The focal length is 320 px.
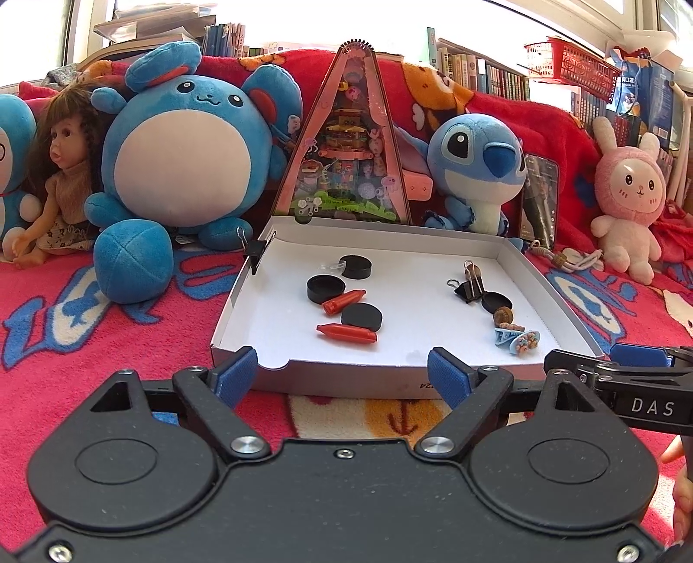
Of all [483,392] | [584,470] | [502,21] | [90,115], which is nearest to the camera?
[584,470]

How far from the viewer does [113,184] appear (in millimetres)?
267

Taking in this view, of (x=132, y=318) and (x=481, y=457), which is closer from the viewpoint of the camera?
(x=481, y=457)

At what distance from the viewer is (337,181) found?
37.7 centimetres

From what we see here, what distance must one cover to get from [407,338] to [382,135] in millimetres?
227

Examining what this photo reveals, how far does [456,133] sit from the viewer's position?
14.22 inches

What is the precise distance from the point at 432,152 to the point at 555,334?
0.263m

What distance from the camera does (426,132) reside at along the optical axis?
44.0 cm

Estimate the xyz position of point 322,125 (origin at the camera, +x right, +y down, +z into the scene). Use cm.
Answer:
(-2.5, -17.0, 34.7)

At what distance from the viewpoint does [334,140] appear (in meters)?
0.356

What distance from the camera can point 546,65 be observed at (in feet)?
1.482

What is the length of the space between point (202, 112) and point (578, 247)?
61.5cm

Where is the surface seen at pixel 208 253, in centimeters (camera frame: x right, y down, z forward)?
(-15.4, -2.2, 34.5)

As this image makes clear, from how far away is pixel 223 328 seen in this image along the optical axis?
200 millimetres

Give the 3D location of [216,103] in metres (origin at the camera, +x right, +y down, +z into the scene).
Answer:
(-0.134, -0.177, 0.288)

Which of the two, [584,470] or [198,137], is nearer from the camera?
[584,470]

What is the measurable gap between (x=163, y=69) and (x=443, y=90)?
1.238ft

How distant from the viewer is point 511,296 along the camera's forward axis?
1.083 feet

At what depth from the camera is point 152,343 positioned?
0.691 feet

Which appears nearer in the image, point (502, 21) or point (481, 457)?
point (481, 457)

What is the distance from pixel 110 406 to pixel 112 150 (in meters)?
0.298

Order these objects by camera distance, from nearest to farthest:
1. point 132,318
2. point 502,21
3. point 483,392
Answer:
point 483,392
point 132,318
point 502,21

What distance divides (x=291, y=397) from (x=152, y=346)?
11.4cm
